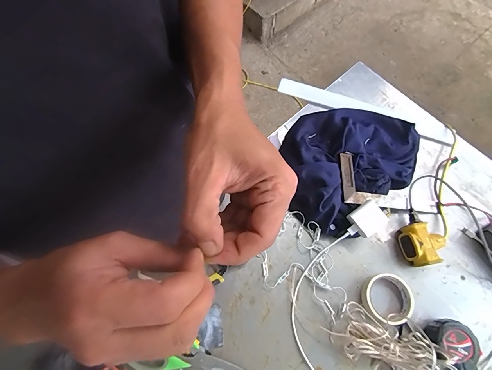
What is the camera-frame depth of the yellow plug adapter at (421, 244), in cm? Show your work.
Edge pixels: (397, 242), (445, 242)
Real size across the line of sight: about 9.9 cm
Size in pixels = 445 - 397 = 48 px
Focal length: about 290 px
Depth = focal length * real size / size in pixels = 290 * 9.9 / 48 = 59.8 cm
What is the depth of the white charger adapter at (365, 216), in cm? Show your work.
Edge pixels: (350, 228), (378, 205)
Real size across the line of sight: about 7.1 cm
Size in pixels = sqrt((378 - 350)^2 + (228 - 205)^2) = 36 px
Depth = focal length * real size / size in pixels = 290 * 7.1 / 36 = 57.2 cm
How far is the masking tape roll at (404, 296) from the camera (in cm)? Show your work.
Edge pixels: (360, 298), (414, 298)
Real size across the line of sight: about 10.2 cm
Size in pixels = 414 - 360 = 54 px
Depth = focal length * real size / size in pixels = 290 * 10.2 / 54 = 54.8 cm
